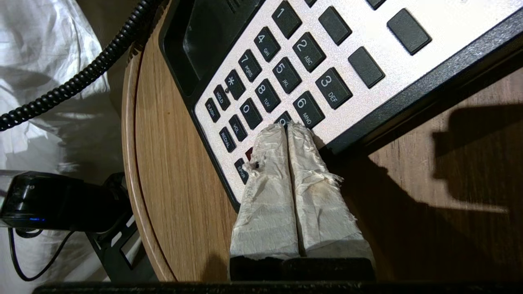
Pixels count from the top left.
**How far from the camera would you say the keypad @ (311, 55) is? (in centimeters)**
about 11.9 centimeters

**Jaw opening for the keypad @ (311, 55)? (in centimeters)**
about 1.0 centimeters

